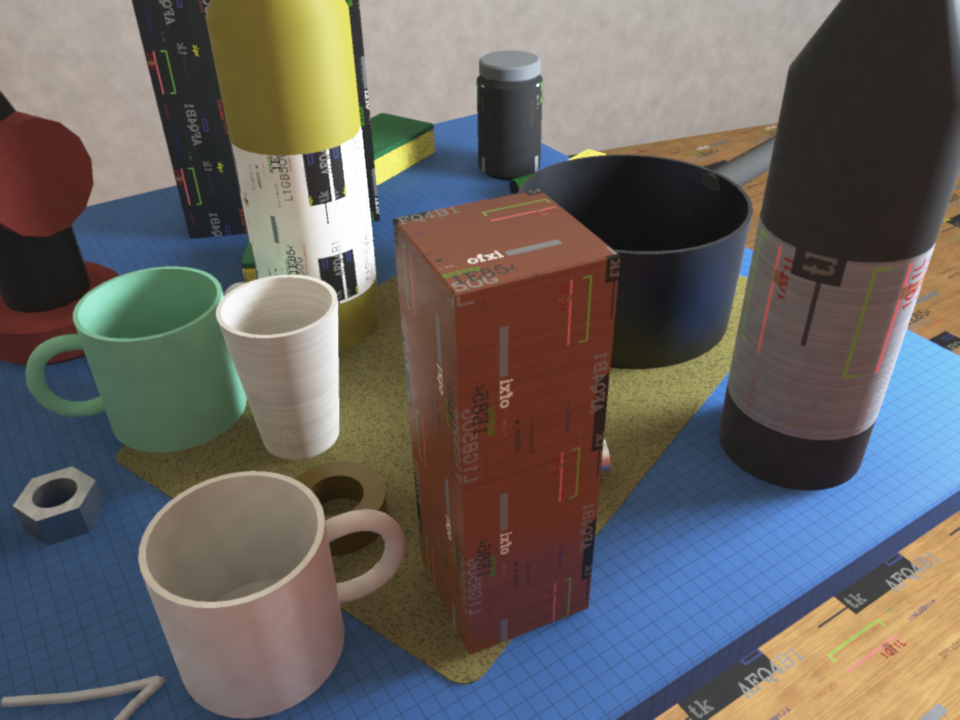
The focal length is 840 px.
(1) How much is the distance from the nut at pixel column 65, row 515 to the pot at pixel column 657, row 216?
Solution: 492 millimeters
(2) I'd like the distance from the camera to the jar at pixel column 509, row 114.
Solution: 831 millimeters
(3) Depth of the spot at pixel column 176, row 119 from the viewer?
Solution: 717 millimeters
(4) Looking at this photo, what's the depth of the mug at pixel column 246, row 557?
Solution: 433 millimeters
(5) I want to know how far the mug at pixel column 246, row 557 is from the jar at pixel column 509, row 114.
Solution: 549 millimeters
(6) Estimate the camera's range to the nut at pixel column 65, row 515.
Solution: 470 millimeters
